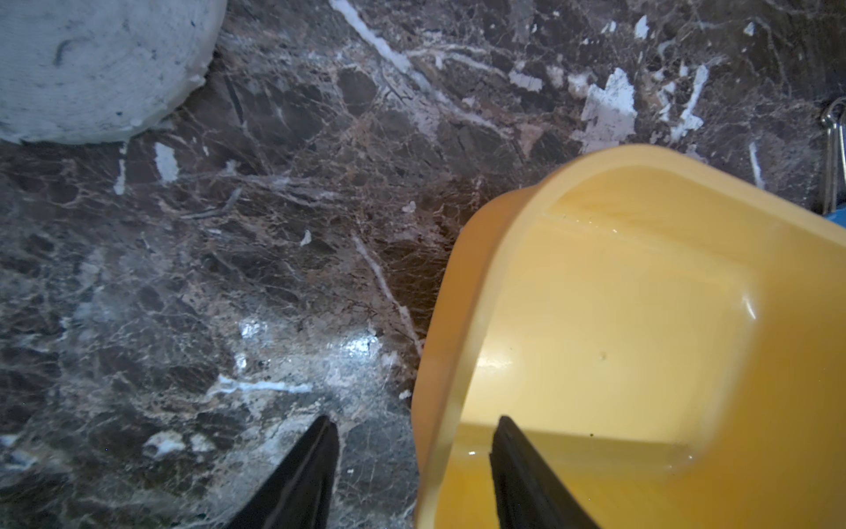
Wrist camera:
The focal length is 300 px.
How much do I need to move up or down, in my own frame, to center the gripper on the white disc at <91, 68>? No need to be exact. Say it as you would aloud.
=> Up by ninety-eight millimetres
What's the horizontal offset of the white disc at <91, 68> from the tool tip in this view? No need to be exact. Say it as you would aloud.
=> Left by one hundred eight millimetres
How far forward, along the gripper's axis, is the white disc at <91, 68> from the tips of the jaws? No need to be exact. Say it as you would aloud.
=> Fifty-three millimetres
